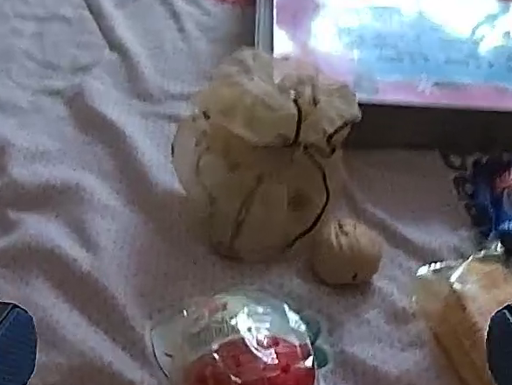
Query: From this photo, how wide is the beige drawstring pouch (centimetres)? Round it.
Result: 8
